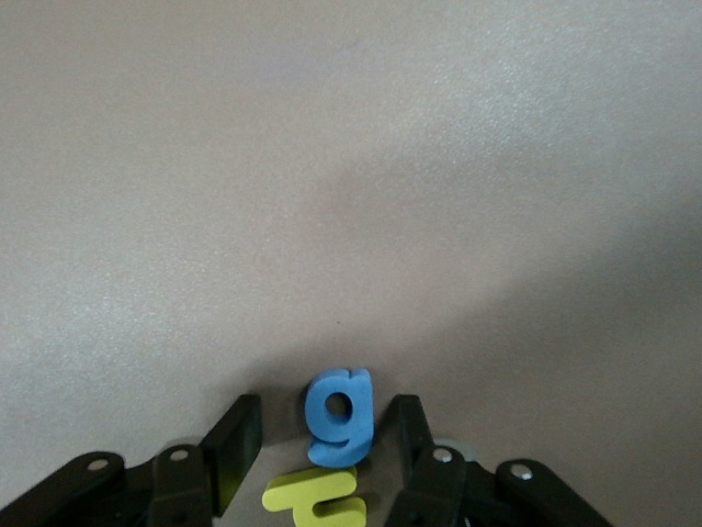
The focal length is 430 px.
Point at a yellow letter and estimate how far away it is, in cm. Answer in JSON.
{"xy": [318, 494], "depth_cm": 14.7}
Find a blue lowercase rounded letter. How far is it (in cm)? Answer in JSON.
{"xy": [340, 416], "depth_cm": 15.1}
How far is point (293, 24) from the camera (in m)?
0.145
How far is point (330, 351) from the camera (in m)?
0.152
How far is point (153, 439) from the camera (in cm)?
15.2
